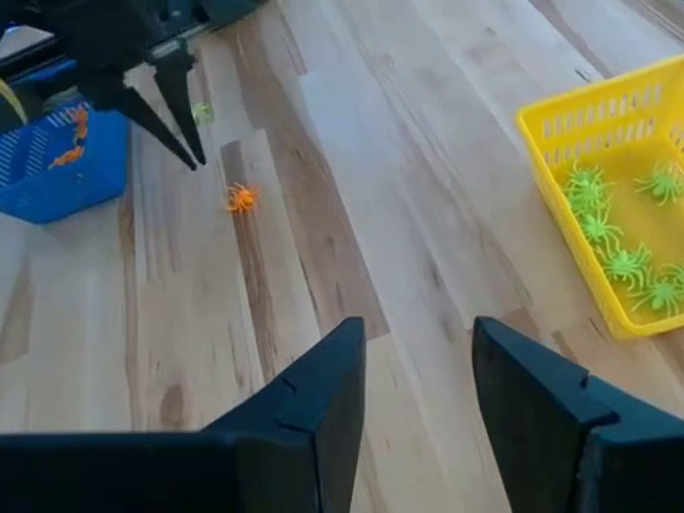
[request] The blue basket at (36,193): which way does the yellow basket at (663,114) have to move to get there, right or left?
[reply] Left
[request] Would the gripper fingertips overshoot the blue basket at (36,193) given a forward move of 15 cm?
[reply] No
[request] in the picture, is the blue basket at (36,193) down or up relative to the yellow basket at (663,114)?
[reply] Down
[request] Is it true that advancing the gripper 34 cm would make its fingertips overshoot the yellow basket at (663,114)?
[reply] Yes
